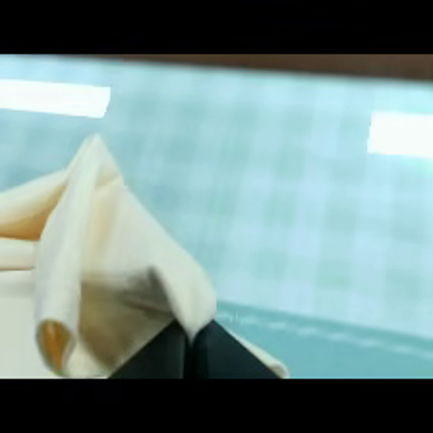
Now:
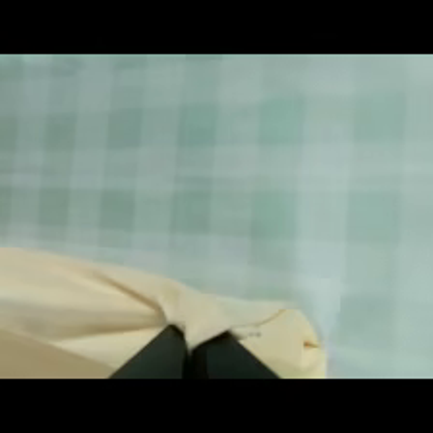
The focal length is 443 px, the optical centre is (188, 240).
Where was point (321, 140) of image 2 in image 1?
[316, 161]
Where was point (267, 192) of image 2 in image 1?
[278, 187]
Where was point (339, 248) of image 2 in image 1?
[323, 226]
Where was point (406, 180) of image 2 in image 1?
[366, 190]
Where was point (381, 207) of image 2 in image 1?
[351, 204]
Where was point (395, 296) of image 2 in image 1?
[357, 257]
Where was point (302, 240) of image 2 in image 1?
[299, 219]
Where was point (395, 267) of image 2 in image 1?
[357, 240]
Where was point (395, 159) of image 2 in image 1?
[360, 178]
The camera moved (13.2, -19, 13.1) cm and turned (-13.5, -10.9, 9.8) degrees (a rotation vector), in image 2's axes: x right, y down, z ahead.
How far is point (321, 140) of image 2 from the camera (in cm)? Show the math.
Match in image 1: (316, 161)
Lens distortion: small
Corrected for the turn = (316, 161) rotated by (13.5, 10.9, -9.8) degrees = (401, 2)
Parallax in y = 2 - 140 = -138 px
Pixels from centre = 2 - 240 = -238 px
Depth = (focal length × move down - pixels from centre × move ahead) / parallax = (443 × (-19) - (-238) × 13.1) / (-138) = (-8417 - (-3117.8)) / (-138) = -5299.2 / (-138) = 38.4 cm
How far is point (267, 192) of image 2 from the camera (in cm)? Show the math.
Match in image 1: (278, 187)
Lens distortion: small
Corrected for the turn = (278, 187) rotated by (13.5, 10.9, -9.8) degrees = (358, 45)
Parallax in y = 45 - 192 = -147 px
Pixels from centre = 45 - 240 = -195 px
Depth = (focal length × move down - pixels from centre × move ahead) / parallax = (443 × (-19) - (-195) × 13.1) / (-147) = (-8417 - (-2554.5)) / (-147) = -5862.5 / (-147) = 39.9 cm
